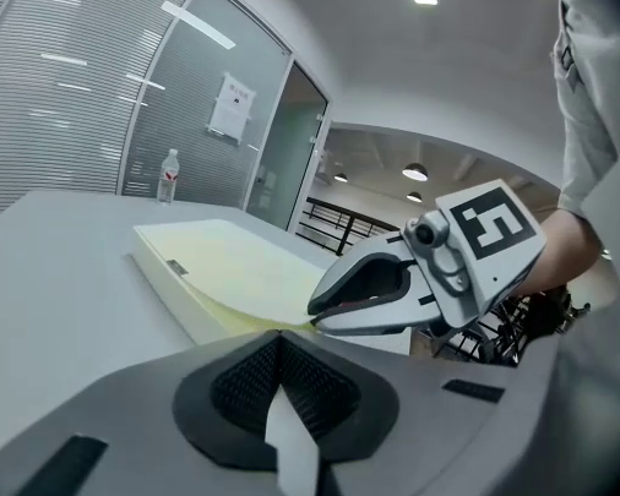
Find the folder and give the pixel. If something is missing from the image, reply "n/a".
(x=235, y=263)
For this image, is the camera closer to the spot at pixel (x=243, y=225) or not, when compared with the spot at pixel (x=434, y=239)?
no
